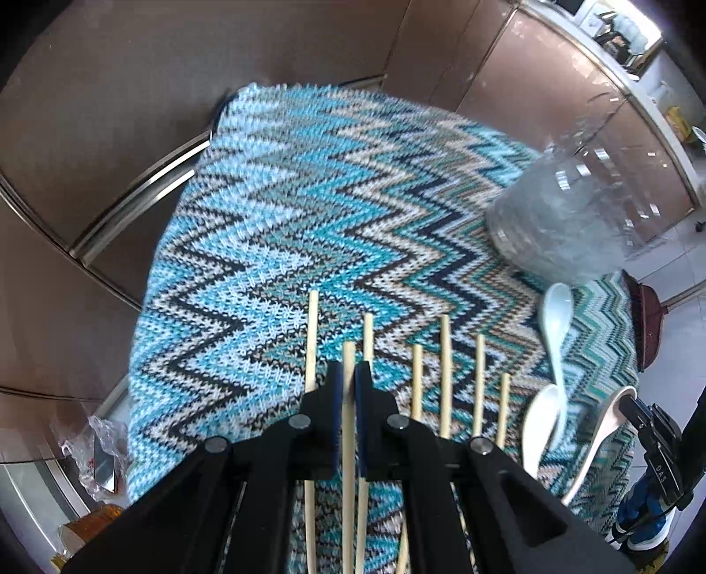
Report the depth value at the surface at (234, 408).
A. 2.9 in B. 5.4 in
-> B. 5.4 in
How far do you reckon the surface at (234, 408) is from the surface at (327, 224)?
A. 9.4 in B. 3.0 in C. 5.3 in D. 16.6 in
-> C. 5.3 in
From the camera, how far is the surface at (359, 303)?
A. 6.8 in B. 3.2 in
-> A. 6.8 in
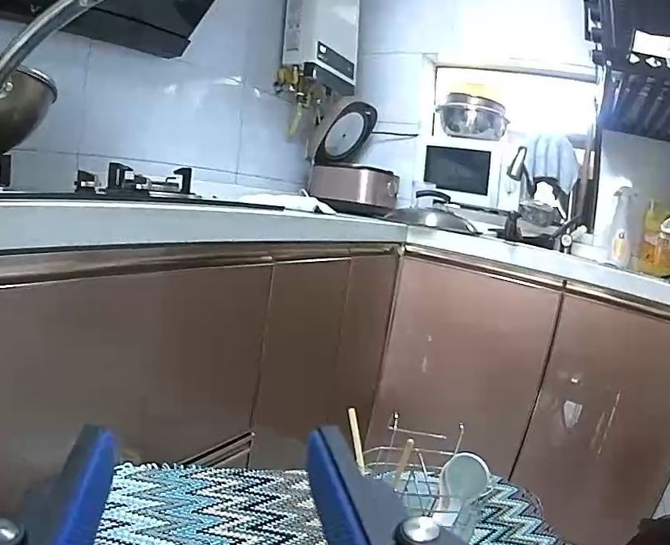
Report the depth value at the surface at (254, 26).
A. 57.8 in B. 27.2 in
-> A. 57.8 in
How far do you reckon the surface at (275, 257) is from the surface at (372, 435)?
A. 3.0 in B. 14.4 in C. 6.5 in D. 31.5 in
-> D. 31.5 in
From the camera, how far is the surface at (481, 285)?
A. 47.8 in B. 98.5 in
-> A. 47.8 in
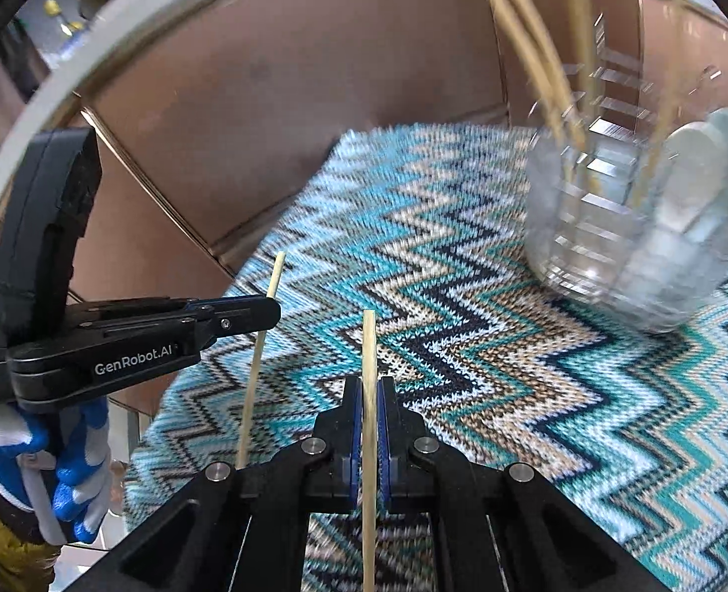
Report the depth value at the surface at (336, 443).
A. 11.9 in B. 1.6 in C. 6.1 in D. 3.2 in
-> D. 3.2 in
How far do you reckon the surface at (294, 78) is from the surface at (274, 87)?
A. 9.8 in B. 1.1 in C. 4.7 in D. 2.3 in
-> B. 1.1 in
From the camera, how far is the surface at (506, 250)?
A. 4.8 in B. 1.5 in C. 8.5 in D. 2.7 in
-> C. 8.5 in
